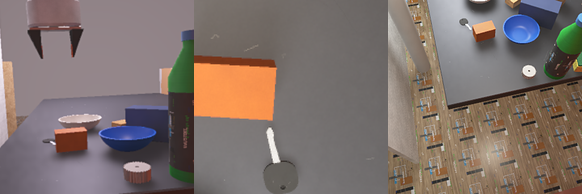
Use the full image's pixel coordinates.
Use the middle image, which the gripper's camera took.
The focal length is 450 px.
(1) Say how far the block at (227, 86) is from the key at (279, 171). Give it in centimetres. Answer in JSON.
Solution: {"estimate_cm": 9.3}
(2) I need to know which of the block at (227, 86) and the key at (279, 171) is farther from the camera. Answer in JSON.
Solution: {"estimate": "key"}
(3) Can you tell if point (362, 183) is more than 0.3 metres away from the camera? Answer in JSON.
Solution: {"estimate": true}
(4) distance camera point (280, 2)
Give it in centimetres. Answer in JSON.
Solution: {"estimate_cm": 33.0}
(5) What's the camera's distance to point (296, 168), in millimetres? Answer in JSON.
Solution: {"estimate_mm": 359}
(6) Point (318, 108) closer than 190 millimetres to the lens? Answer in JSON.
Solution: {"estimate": false}
